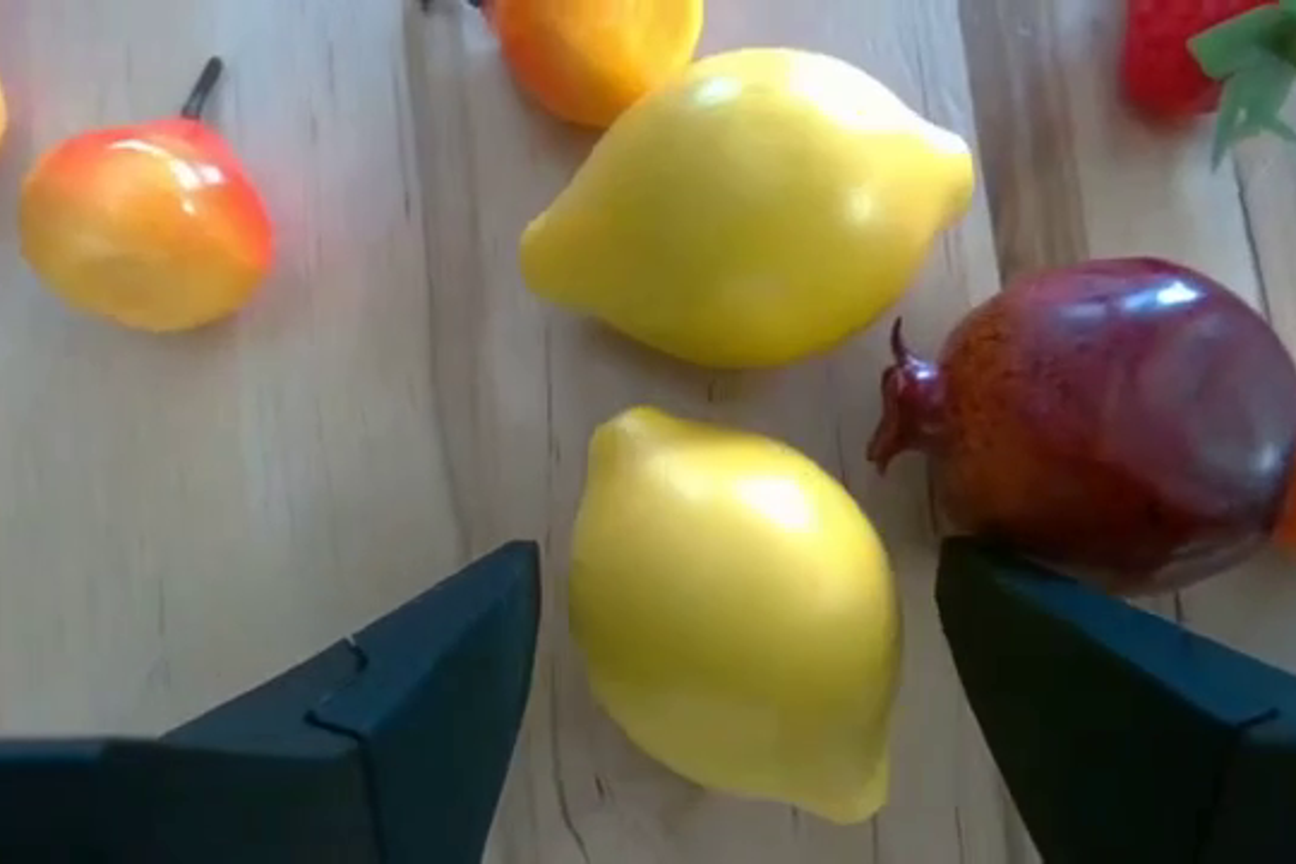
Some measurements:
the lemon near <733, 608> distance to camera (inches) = 3.5
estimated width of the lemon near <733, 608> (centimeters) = 4.2
